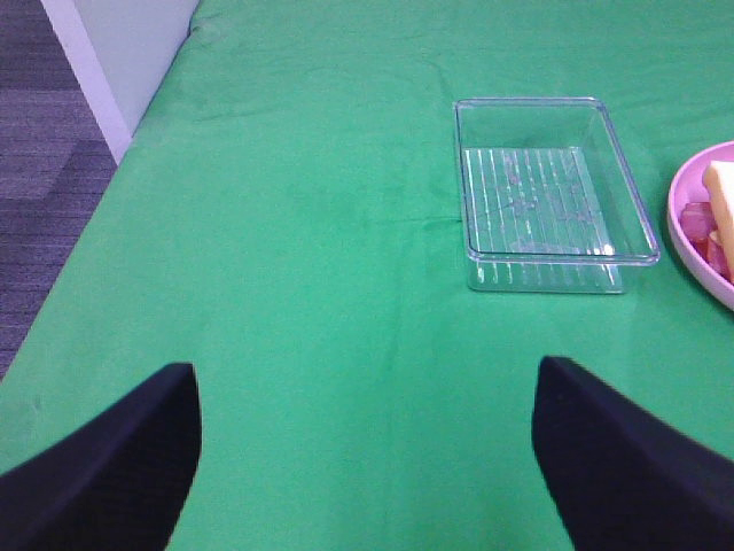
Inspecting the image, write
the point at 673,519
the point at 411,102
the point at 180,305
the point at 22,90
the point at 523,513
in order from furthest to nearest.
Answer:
the point at 22,90 → the point at 411,102 → the point at 180,305 → the point at 523,513 → the point at 673,519

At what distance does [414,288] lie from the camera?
0.442 meters

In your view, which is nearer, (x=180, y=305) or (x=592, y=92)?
(x=180, y=305)

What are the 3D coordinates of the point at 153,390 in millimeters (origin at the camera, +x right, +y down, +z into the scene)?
(-38, 25, 102)

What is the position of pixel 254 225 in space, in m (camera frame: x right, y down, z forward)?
(-0.096, -0.022, 0.491)

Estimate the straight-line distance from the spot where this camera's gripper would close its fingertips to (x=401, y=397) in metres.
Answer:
0.272

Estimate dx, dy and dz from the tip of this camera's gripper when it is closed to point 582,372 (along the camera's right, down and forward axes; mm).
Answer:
(41, -9, -14)

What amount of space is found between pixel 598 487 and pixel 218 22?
74.2cm

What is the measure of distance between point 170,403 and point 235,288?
1.148ft

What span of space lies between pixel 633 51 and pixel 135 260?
1.910ft

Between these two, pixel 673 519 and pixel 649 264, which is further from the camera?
pixel 649 264

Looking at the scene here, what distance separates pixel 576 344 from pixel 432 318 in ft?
0.338

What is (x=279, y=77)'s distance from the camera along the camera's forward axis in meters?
0.639

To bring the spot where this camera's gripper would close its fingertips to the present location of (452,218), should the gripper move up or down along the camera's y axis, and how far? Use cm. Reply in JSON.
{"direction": "up", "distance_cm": 5.9}

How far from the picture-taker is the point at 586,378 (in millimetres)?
106

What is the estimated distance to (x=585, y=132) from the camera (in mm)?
533

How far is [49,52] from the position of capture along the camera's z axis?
2.182m

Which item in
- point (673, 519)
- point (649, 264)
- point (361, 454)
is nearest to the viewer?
point (673, 519)

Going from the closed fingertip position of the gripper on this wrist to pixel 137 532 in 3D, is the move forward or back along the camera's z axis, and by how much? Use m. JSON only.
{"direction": "back", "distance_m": 0.030}

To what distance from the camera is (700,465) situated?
78 mm

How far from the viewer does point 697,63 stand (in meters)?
0.638

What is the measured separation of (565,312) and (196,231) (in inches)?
12.12

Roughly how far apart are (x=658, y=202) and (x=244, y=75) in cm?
44.6

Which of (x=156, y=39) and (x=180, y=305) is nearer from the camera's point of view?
(x=180, y=305)

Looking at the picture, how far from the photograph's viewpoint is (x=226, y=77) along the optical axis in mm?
641

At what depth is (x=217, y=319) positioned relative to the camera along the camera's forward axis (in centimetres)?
42.8

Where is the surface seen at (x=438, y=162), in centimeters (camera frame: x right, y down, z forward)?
(7.0, -8.4, 53.9)
